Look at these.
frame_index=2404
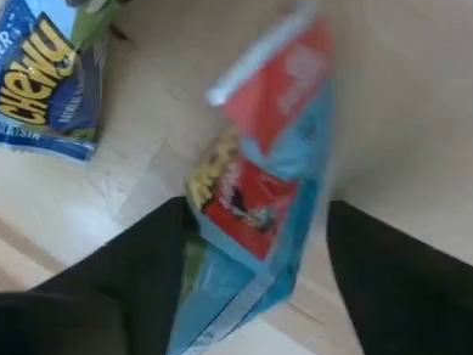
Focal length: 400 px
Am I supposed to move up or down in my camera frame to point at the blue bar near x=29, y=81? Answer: up
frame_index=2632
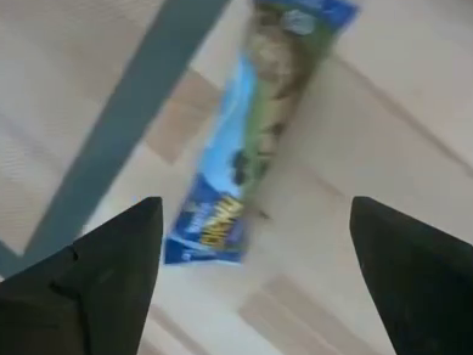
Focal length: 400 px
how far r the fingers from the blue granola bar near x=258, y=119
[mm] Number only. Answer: 56
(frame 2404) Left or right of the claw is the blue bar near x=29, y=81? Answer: left
